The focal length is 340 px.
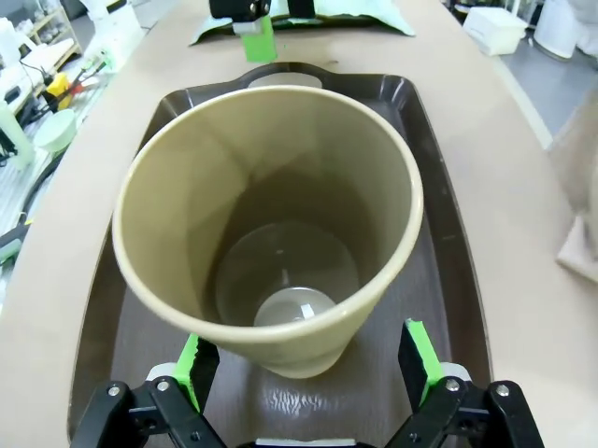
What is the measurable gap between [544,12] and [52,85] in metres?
3.304

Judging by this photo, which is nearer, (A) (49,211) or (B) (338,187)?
(B) (338,187)

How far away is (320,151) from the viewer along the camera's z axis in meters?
0.139

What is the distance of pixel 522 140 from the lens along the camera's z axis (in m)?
0.310

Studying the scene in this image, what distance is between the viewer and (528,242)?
0.245 m

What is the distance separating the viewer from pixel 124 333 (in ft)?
0.761

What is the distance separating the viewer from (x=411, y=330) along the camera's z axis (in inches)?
4.83

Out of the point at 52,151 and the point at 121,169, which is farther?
the point at 52,151

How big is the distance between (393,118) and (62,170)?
404 mm

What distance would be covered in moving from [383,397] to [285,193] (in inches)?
5.61

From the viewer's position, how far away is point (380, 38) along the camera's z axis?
438 mm

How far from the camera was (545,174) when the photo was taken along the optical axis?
28.3 centimetres

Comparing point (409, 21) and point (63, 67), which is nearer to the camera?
point (409, 21)

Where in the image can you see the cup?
(272, 215)

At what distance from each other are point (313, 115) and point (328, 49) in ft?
1.204

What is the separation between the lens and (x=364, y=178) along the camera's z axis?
5.13 inches

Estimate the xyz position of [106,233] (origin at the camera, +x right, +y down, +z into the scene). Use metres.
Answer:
(-0.164, 0.001, 0.251)

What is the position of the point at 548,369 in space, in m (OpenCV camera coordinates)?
(0.179, 0.101, 0.188)
